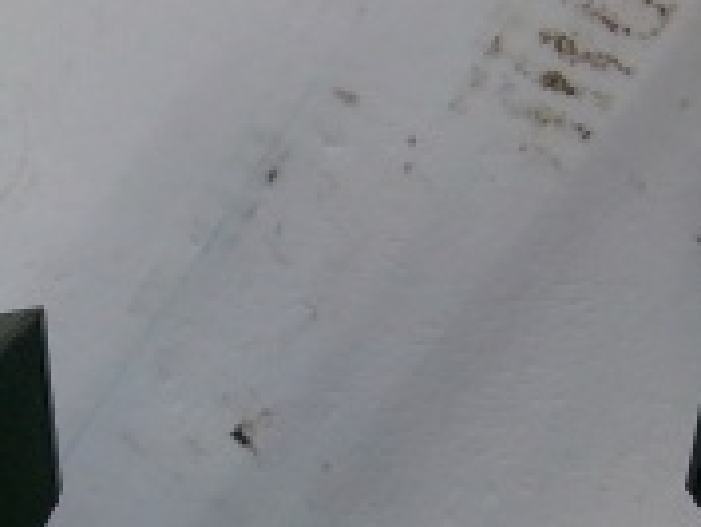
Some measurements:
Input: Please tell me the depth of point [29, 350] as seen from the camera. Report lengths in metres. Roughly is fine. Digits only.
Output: 0.10
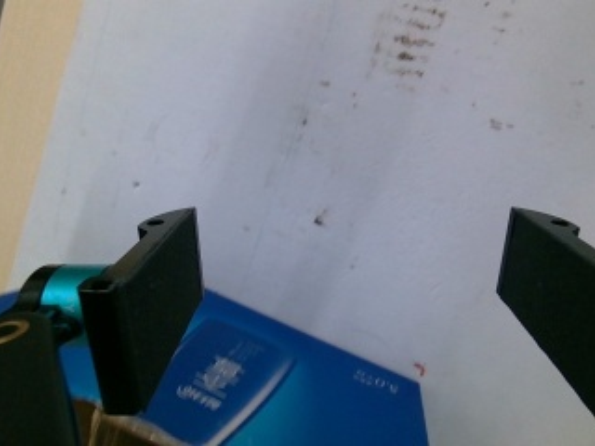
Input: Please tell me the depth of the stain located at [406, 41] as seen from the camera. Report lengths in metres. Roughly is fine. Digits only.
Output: 0.29
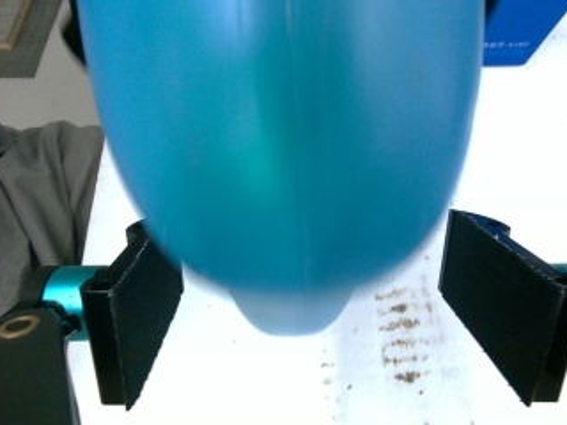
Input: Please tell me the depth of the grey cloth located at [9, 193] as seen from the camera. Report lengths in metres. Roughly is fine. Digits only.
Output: 0.33
